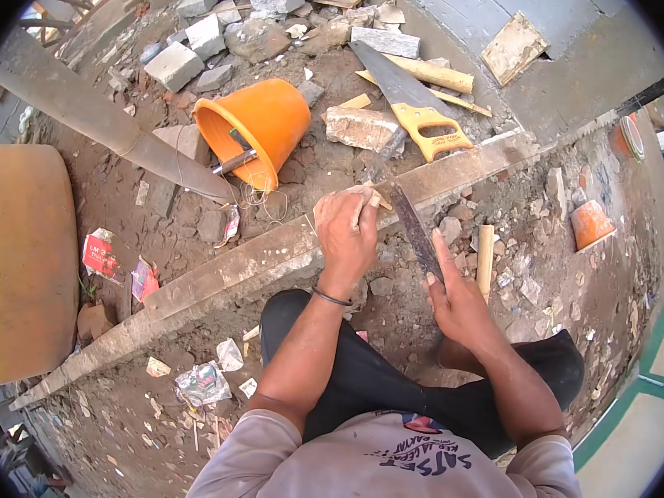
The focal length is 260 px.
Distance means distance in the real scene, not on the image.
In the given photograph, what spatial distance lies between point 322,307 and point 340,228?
11.0cm

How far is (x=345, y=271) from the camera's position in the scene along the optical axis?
33.6 centimetres

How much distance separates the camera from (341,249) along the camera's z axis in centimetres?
32.8

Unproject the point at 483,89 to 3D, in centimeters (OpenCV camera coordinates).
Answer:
(41.0, -43.9, 50.3)

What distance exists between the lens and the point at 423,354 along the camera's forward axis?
2.384 ft

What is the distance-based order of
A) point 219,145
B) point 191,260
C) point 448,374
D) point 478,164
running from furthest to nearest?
point 448,374 > point 191,260 > point 219,145 > point 478,164

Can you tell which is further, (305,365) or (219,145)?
(219,145)

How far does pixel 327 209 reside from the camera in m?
0.352

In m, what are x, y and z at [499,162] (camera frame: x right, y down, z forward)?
(0.326, -0.171, 0.398)

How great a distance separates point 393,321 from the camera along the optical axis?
2.398 ft

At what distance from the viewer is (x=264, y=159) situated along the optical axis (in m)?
0.415

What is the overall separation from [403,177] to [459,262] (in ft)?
1.561

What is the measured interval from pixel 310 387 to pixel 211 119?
22.95 inches

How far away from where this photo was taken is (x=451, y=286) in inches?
12.05

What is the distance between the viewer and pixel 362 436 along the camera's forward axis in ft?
0.956

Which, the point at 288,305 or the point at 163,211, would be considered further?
the point at 163,211

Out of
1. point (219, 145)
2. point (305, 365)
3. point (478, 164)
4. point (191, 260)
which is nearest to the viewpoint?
point (305, 365)

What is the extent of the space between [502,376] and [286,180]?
0.592 meters

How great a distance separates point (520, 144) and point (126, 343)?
98.5 centimetres

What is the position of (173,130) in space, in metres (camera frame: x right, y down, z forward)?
(-0.398, -0.300, 0.501)

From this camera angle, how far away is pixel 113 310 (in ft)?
1.847

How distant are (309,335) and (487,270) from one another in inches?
25.87
